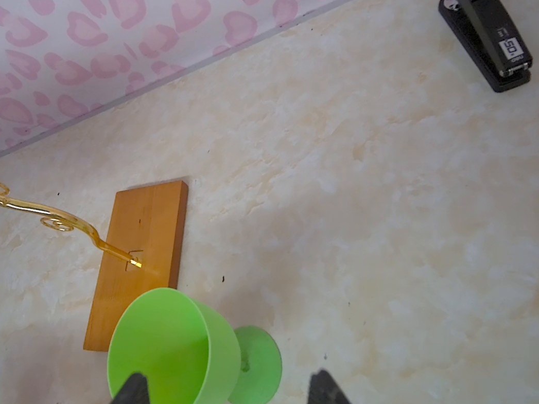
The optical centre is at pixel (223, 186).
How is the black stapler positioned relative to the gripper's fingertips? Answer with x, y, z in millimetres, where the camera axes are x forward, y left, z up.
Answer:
(275, -266, 236)
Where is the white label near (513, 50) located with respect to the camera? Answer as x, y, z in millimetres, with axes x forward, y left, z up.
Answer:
(342, -287, 134)
